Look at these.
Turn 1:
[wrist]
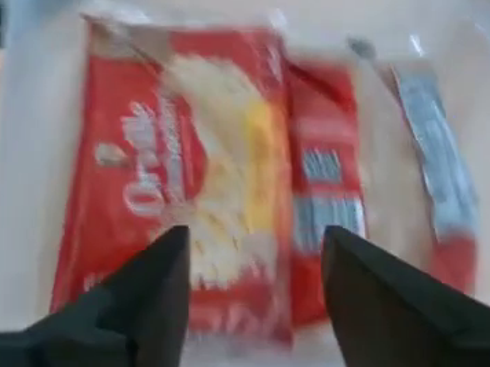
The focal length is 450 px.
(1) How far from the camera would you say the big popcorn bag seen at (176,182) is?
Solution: Roughly 7.9 inches.
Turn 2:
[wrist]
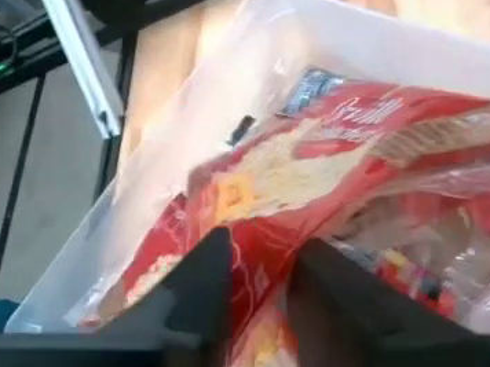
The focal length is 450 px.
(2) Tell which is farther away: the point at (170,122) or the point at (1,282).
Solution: The point at (1,282).
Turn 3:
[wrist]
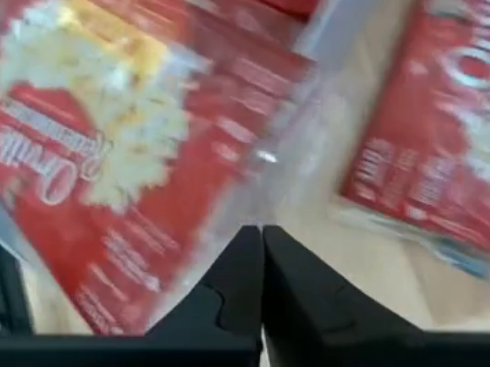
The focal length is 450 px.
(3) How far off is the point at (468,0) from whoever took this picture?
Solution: Roughly 6.5 inches.
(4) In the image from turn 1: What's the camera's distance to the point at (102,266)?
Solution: Roughly 7.2 inches.
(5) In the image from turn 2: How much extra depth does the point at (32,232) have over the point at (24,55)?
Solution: Roughly 49.6 inches.
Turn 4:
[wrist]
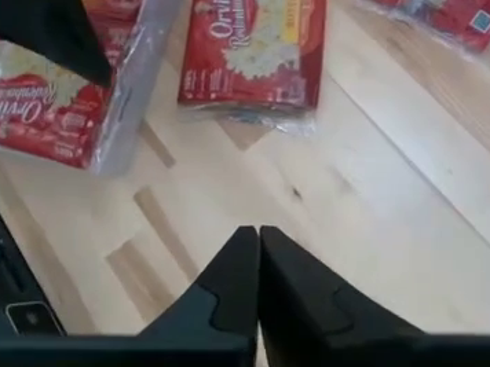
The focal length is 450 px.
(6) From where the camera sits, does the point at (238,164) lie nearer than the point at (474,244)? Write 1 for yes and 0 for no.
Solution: 0
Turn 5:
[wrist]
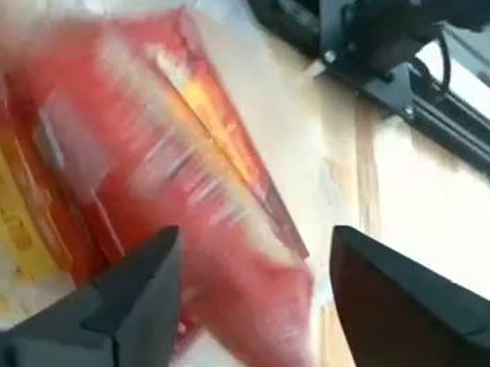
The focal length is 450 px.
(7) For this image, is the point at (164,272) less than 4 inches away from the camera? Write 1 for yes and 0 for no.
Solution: 1
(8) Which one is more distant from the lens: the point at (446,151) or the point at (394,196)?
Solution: The point at (446,151).
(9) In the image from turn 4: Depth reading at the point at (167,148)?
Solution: Roughly 14.4 inches.
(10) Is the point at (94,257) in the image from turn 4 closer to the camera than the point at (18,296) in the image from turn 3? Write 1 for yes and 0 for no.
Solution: 0
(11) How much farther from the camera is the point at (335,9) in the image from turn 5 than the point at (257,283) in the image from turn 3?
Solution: 13.0 inches.
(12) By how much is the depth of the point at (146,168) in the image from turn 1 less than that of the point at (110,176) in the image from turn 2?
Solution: 5.5 inches.
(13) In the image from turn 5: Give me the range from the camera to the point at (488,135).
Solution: Roughly 22.8 inches.
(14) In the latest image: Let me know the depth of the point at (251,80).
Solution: Roughly 14.0 inches.
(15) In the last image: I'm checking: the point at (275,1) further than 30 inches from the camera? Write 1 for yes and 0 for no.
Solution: 0
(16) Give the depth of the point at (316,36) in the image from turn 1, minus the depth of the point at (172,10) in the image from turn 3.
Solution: 4.3 inches.
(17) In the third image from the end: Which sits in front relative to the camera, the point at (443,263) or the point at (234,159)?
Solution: The point at (234,159).
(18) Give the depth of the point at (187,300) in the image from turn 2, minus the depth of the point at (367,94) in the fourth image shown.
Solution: -11.0 inches.
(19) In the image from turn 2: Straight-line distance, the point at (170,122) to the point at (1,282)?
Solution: Roughly 68.8 inches.
